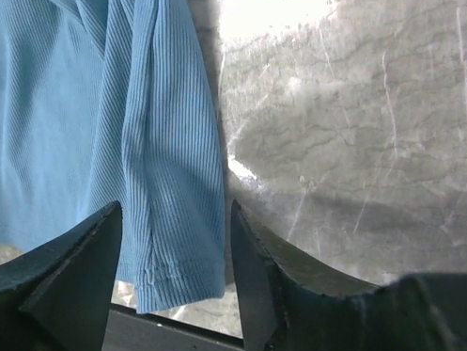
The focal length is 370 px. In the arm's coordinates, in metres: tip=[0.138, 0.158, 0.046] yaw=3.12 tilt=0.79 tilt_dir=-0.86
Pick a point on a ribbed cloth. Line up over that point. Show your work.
Ribbed cloth: pixel (45, 81)
Going straight down, the gripper lands at: (215, 188)
Gap right in the image ≈ -0.133 m
Gap up in the image ≈ 0.043 m
Image right, in the arm's axes = (cos(yaw), sin(yaw)) = (cos(3.12), sin(3.12)) = (-1.000, 0.022)
Image up, in the arm's axes = (-sin(yaw), cos(yaw)) = (-0.022, -1.000)
Move = gap right × image right + gap up × image up = -0.133 × (-1.000, 0.022) + 0.043 × (-0.022, -1.000) = (0.132, -0.046) m
Target = tip + move = (0.138, 0.158) + (0.132, -0.046) = (0.270, 0.112) m
Length of the move = √(0.132² + (-0.046)²) = 0.140 m
Lined up already (within 0.02 m)? 0.140 ≥ 0.02, so no
